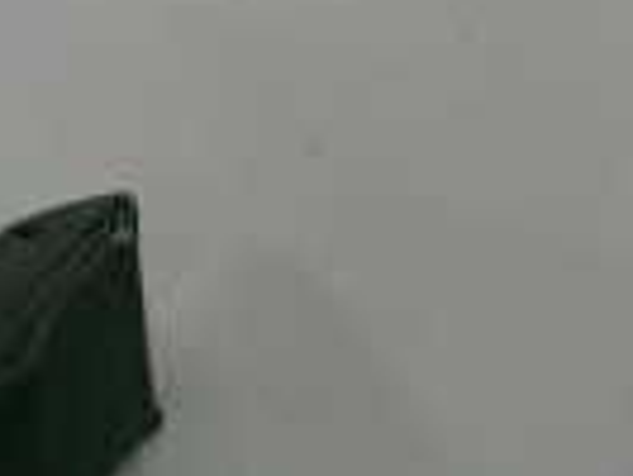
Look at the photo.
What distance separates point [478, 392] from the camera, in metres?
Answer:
Roughly 0.105 m
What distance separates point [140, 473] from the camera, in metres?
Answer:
Roughly 0.104 m
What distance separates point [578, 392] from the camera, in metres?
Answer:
Roughly 0.104 m
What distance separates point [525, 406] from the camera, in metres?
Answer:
Roughly 0.104 m
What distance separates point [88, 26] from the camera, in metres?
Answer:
Roughly 0.129 m
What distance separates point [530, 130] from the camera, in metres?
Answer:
Roughly 0.119 m
